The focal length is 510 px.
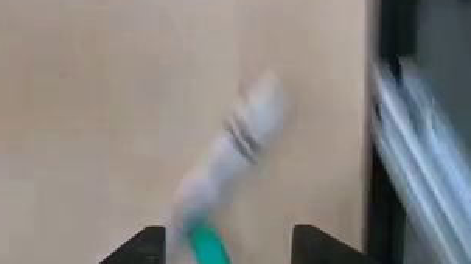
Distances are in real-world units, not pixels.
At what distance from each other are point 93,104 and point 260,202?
0.236 feet

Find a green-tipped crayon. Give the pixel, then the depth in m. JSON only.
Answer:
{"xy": [221, 176], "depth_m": 0.180}

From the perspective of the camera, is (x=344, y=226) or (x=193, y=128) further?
(x=344, y=226)

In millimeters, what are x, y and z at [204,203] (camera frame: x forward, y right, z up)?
(179, -12, -26)

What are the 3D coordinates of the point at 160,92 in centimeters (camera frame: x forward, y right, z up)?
(16.5, -2.5, 1.3)

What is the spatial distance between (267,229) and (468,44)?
0.109 meters

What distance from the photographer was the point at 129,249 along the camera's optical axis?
88 mm

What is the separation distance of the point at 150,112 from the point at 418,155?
9.8 cm

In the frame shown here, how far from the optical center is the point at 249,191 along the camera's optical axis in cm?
18.6

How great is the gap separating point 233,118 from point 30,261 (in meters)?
0.084

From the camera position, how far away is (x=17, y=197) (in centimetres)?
15.3

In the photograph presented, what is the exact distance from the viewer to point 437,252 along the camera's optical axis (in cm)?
18.6

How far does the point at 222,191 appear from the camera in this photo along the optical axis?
0.182 m

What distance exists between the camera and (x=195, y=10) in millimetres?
164

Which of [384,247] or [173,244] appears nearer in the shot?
[173,244]

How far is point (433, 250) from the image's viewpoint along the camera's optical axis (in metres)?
0.190

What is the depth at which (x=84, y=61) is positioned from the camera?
15.3 cm

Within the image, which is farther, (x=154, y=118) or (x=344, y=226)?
(x=344, y=226)
